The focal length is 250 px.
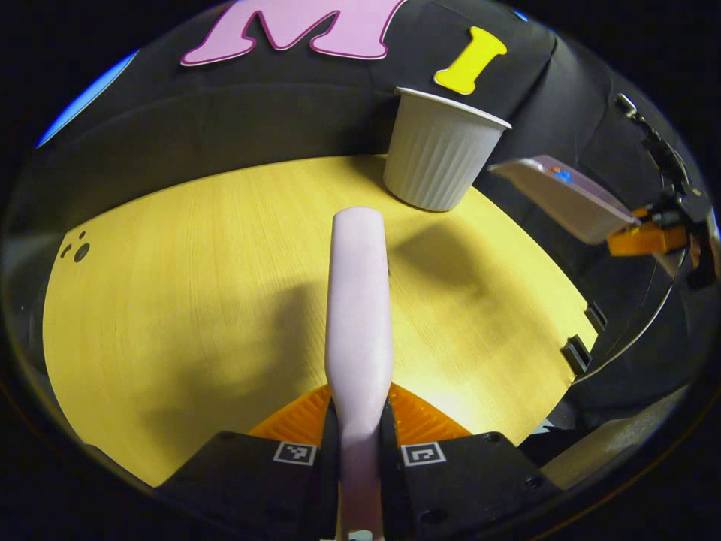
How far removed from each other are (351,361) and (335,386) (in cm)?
1.7

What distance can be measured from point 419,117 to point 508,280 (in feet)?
1.059

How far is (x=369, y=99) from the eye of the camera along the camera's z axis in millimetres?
361

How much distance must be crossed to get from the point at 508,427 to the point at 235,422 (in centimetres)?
30.7

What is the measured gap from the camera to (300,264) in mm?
294

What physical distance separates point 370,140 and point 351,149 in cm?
4.9

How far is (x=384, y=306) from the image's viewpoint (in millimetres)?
125

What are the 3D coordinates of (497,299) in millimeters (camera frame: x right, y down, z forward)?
(202, 47, 311)

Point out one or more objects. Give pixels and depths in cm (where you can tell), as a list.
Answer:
- small broom (359,301): 12.4 cm
- ribbed white garbage bin (439,150): 31.3 cm
- yellow desktop (176,301): 22.7 cm
- dustpan (567,199)

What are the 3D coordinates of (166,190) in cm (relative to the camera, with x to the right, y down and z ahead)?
(-40.3, -19.3, 35.2)

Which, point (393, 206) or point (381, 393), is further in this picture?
point (393, 206)

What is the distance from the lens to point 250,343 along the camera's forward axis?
21.9 cm

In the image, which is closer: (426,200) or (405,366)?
(405,366)

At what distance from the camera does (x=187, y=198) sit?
345mm

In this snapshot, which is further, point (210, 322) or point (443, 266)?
point (443, 266)

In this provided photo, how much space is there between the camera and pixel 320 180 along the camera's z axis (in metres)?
0.428

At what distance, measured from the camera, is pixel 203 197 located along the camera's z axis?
1.157 feet

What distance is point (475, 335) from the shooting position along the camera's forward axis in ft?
0.879
